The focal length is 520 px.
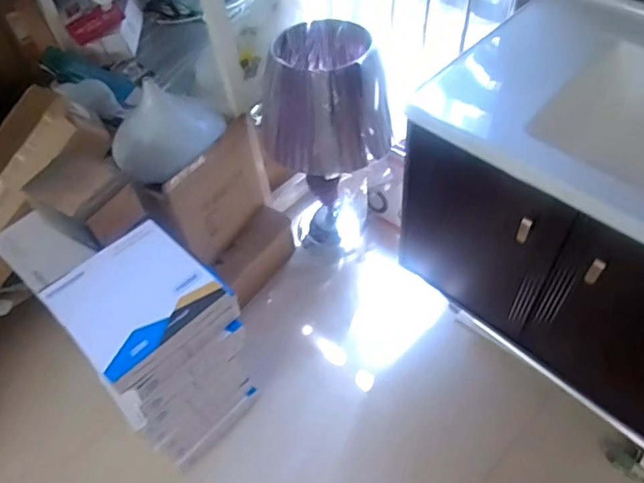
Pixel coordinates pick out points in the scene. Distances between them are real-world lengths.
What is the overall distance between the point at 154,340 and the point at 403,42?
1.125 metres

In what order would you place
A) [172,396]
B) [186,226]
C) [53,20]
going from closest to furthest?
[172,396] → [186,226] → [53,20]

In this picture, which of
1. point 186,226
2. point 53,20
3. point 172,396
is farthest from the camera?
point 53,20

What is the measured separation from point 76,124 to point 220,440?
85.0 cm

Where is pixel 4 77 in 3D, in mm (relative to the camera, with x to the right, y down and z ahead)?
(-869, -449, 1403)

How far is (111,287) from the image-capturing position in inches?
39.24

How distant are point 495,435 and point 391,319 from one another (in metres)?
0.400

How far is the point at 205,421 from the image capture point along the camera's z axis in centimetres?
125.5

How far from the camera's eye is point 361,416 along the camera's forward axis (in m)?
1.339

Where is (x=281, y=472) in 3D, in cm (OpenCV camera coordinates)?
(-10.1, 57.4, 129.4)

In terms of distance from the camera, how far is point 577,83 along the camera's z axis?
945 millimetres

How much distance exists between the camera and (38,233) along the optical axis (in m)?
1.116

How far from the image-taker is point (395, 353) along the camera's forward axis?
1417 mm

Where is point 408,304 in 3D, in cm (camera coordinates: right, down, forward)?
(25.4, 18.5, 153.5)

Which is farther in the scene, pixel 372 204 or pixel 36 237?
pixel 372 204

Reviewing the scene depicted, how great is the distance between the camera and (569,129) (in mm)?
980

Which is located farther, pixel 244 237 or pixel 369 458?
pixel 244 237

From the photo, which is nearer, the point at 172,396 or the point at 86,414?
the point at 172,396

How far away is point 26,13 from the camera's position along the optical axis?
4.814ft

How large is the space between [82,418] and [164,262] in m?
0.647

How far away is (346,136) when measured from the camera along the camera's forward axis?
1202 millimetres

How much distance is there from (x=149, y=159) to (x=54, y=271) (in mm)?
345

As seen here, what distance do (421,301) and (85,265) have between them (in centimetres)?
93.4
